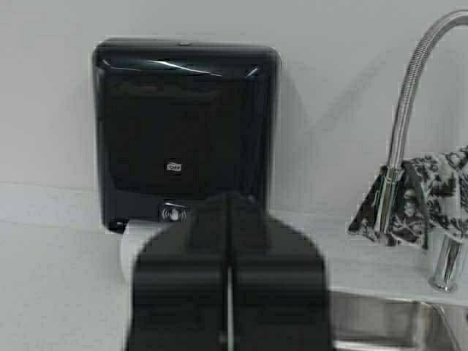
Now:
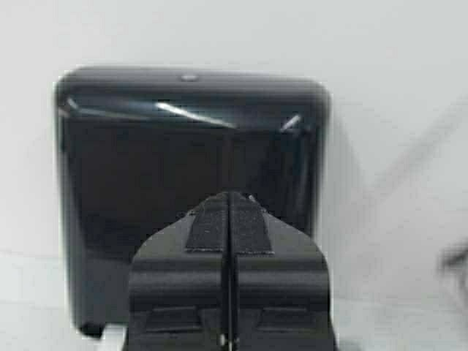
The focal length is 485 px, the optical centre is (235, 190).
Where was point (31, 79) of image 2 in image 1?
[67, 50]
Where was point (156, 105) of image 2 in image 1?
[163, 62]
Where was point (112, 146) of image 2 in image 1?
[133, 91]
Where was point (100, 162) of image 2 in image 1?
[125, 102]
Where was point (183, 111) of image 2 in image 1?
[180, 66]
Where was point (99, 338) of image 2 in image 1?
[122, 232]
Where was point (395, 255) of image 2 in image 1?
[335, 177]
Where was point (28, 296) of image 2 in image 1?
[61, 220]
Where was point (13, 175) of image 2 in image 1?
[52, 124]
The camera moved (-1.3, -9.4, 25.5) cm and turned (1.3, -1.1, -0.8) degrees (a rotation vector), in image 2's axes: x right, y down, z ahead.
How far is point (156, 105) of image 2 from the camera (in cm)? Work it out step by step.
Same point in image 1: (163, 62)
Lens distortion: small
Corrected for the turn = (163, 62) rotated by (-1.3, 1.1, 0.8) degrees = (175, 73)
Disparity in y = 73 - 105 = -32 px
Pixels from centre = 73 - 190 = -117 px
Depth = (focal length × move down - pixels from centre × move ahead) / disparity = (485 × (-9.4) - (-117) × 25.5) / (-32) = (-4559 - (-2983.5)) / (-32) = -1575.5 / (-32) = 49.2 cm
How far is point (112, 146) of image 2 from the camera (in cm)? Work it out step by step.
Same point in image 1: (133, 91)
Lens distortion: small
Corrected for the turn = (133, 91) rotated by (-1.3, 1.1, 0.8) degrees = (144, 101)
Disparity in y = 101 - 146 = -45 px
Pixels from centre = 101 - 190 = -89 px
Depth = (focal length × move down - pixels from centre × move ahead) / disparity = (485 × (-9.4) - (-89) × 25.5) / (-45) = (-4559 - (-2269.5)) / (-45) = -2289.5 / (-45) = 50.9 cm
